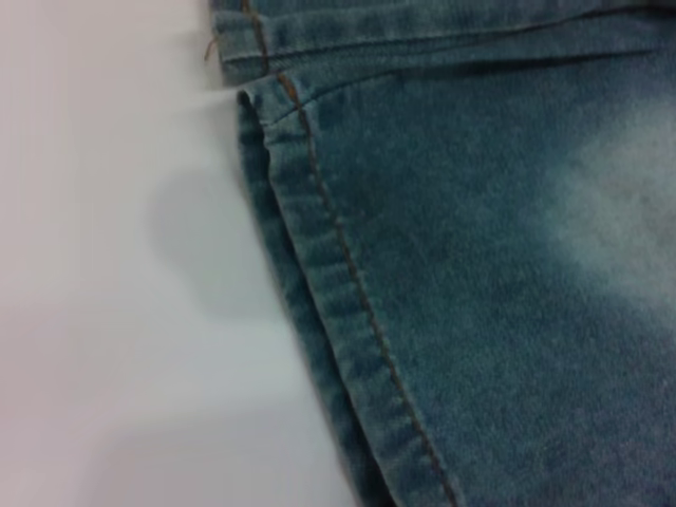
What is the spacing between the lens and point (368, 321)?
0.645 feet

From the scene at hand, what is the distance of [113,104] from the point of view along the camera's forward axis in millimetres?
215

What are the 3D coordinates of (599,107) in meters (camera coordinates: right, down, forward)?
(0.094, -0.053, 0.229)

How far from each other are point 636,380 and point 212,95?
0.164 m

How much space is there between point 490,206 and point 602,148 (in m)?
0.048

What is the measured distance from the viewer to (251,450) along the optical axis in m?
0.185

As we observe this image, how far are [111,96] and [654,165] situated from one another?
0.610 feet

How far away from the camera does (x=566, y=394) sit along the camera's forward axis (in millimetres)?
196

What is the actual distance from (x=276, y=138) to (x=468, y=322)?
84 mm

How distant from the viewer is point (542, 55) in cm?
22.1

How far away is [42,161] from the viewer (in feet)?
0.677

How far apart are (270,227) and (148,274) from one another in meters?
0.040

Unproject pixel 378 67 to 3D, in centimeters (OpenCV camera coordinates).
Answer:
(1.6, -6.2, 21.2)

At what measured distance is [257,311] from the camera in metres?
0.198

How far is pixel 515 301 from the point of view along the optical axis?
20.3cm

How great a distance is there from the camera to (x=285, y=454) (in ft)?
0.609

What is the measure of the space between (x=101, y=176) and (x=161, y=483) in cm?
9.6

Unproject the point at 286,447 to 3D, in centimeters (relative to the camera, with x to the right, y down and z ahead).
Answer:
(-1.3, 5.5, 18.6)
